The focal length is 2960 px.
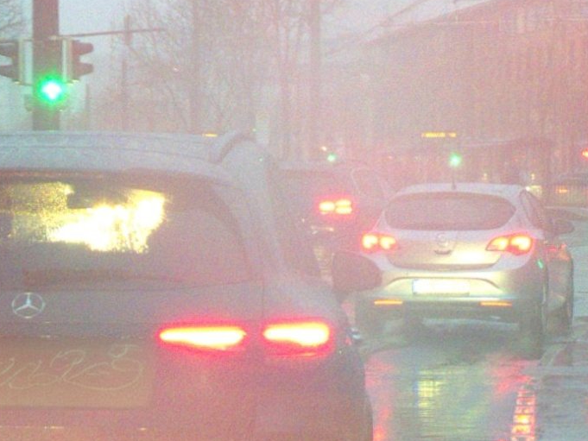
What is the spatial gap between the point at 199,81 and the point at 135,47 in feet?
0.64

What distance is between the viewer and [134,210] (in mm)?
7741

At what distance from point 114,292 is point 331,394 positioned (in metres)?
0.63

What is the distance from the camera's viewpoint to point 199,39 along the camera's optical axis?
7.71 metres

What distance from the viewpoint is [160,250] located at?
778cm

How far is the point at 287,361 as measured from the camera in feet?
25.3

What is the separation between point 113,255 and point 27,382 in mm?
399

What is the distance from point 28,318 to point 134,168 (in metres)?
0.48

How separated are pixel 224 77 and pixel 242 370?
763mm

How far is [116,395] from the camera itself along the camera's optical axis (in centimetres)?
765

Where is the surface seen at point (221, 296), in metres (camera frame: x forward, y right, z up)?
(7.74, -0.19, -0.20)

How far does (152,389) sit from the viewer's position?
7.70m

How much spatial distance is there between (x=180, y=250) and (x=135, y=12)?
24.8 inches

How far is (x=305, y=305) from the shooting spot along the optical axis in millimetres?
7713

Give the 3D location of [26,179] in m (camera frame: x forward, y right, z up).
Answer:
(7.69, -0.70, 0.11)

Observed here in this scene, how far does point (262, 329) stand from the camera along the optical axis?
7.73 meters

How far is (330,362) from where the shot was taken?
7.83m

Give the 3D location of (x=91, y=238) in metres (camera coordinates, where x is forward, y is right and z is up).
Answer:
(7.68, -0.53, -0.05)
